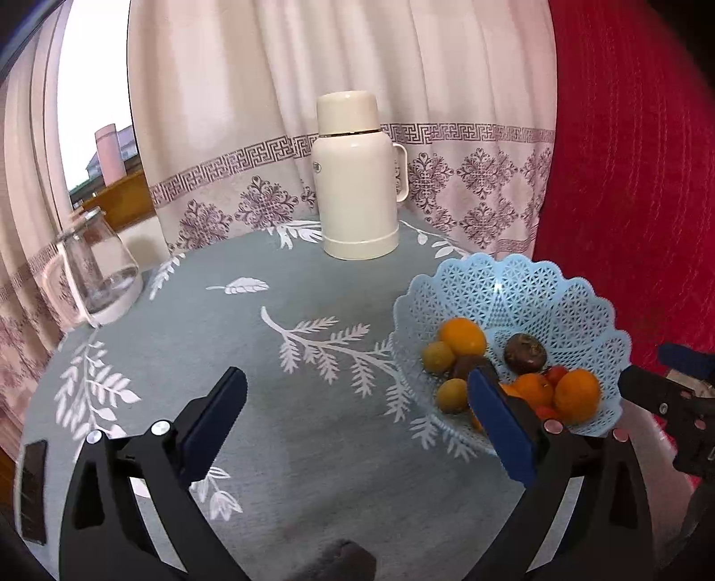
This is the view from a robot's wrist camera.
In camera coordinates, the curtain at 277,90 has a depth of 43.5cm.
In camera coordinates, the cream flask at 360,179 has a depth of 34.9cm.
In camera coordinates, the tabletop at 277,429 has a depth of 19.6cm.
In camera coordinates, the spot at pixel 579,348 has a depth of 19.1cm.
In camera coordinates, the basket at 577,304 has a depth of 20.9cm.
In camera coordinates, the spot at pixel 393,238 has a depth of 41.2cm.
